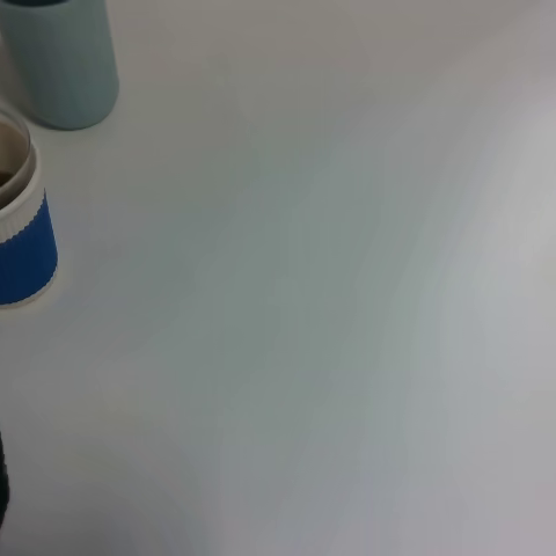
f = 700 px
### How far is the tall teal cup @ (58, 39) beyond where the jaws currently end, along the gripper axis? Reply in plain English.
Projected onto the approach axis, the distance from the fingertips to the tall teal cup @ (58, 39) comes to 32.1 cm.

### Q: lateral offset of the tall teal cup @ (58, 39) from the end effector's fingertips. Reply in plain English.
Laterally, the tall teal cup @ (58, 39) lies away from the gripper tips by 12.5 cm to the left.

